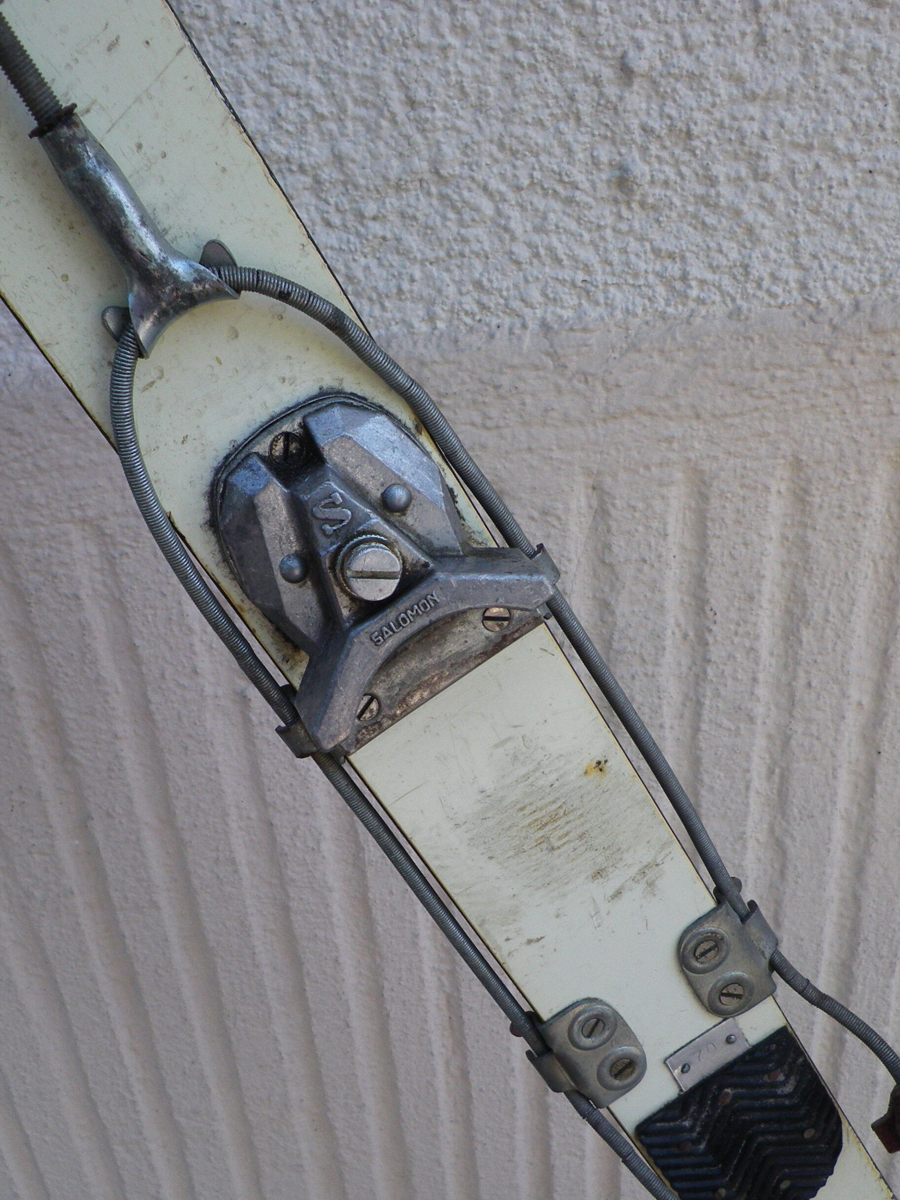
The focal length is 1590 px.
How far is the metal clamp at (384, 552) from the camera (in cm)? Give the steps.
Edge pixels: (270, 422), (449, 684)
Actual size ≈ 8.8 cm
Size in pixels = √((449 − 270)² + (684 − 422)²) = 317 px
Distance from the camera = focal length × actual size ÷ size in pixels = 1590 × 8.8 ÷ 317 = 44.1 cm
